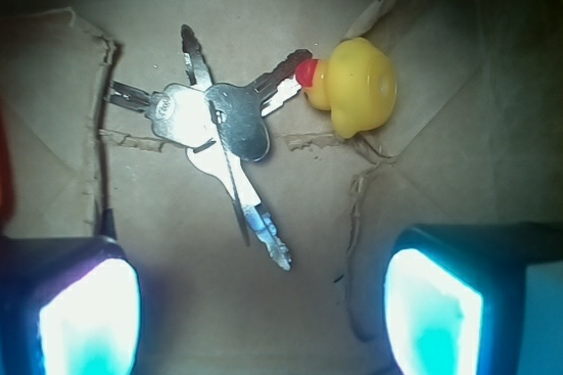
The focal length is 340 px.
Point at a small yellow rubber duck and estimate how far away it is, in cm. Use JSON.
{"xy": [354, 84], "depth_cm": 10.7}
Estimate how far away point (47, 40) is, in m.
0.143
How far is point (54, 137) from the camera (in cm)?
14.2
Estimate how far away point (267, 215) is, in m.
0.133
